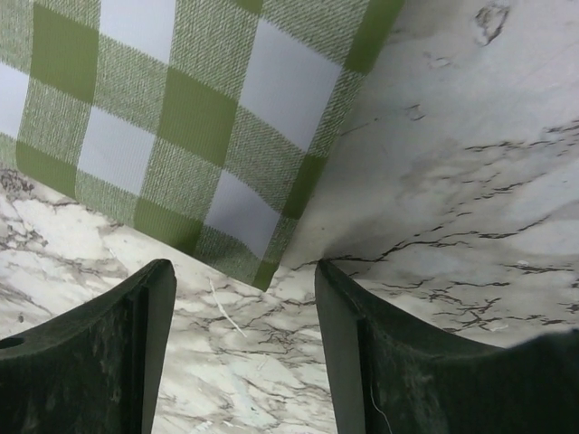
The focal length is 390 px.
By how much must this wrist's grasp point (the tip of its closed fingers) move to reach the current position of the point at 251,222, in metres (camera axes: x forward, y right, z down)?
(-0.019, 0.005, -0.018)

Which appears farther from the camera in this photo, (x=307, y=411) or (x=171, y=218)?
(x=307, y=411)

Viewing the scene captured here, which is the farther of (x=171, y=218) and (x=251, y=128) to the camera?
(x=171, y=218)

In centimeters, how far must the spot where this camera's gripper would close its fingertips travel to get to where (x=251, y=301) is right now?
3.8

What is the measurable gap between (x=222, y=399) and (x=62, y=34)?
0.758 ft

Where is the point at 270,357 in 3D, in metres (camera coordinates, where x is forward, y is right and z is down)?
(0.205, -0.010, 0.074)

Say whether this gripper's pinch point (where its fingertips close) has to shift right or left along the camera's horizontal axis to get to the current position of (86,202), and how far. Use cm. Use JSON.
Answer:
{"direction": "left", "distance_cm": 6.0}

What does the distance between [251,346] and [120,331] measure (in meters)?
0.127

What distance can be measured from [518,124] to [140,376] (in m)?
0.114

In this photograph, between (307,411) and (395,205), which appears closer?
(395,205)

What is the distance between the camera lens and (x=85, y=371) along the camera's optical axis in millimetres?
68

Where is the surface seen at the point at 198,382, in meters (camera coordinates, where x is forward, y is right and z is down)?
(0.256, -0.061, 0.111)

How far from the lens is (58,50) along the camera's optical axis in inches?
4.74

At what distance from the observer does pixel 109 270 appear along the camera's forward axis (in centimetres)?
20.7

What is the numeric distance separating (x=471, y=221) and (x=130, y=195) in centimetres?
11.3

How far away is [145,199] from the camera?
13.7cm

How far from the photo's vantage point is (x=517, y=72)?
0.306 feet

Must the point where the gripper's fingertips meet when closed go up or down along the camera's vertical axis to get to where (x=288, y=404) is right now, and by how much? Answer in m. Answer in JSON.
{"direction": "down", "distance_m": 0.091}

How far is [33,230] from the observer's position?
207 mm

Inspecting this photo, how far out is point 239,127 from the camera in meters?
0.113

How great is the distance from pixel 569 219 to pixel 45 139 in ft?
0.546

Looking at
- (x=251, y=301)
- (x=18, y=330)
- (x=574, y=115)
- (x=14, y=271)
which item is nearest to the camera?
(x=574, y=115)

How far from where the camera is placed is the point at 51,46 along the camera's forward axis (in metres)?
0.120

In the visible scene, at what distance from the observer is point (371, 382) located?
0.073 m

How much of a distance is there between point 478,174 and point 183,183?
90mm

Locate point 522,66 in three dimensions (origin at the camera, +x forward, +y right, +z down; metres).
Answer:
(0.092, 0.052, -0.034)

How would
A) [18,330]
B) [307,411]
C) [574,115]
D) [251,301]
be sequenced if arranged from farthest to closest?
[18,330] → [307,411] → [251,301] → [574,115]
